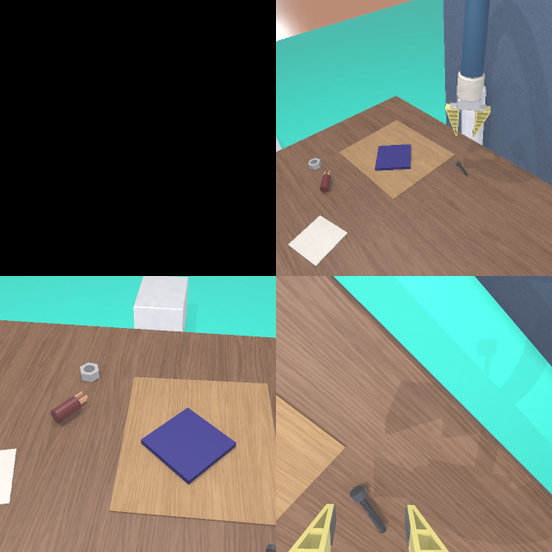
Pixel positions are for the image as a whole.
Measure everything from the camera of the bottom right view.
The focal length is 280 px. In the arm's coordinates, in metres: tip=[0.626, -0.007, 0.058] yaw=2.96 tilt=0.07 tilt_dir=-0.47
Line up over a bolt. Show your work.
Bolt: pixel (360, 497)
Spot straight below the gripper: (377, 448)
Gap right in the picture ≈ -0.014 m
Gap up in the picture ≈ -0.042 m
Picture right, in the arm's axes = (cos(yaw), sin(yaw)) = (cos(2.96), sin(2.96)) = (-0.984, 0.181)
Picture up, in the arm's axes = (-sin(yaw), cos(yaw)) = (-0.181, -0.984)
Move = gap right * picture right + gap up * picture up = -0.014 * (-0.984, 0.181) + (-0.042) * (-0.181, -0.984) = (0.021, 0.039) m
Target = tip + move = (0.626, -0.007) + (0.021, 0.039) = (0.647, 0.032) m
Distance to move = sqrt(0.021^2 + 0.039^2) = 0.044 m
Lined up already (within 0.02 m)? 0.044 >= 0.02, so no
